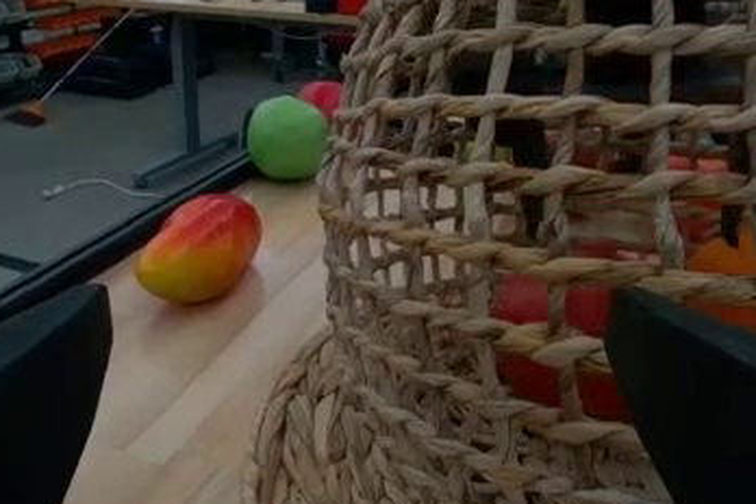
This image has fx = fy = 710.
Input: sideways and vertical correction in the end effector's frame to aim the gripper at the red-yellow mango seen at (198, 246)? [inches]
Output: 3.2 in left, 4.9 in down
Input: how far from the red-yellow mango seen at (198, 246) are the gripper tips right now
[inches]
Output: 13.7 in
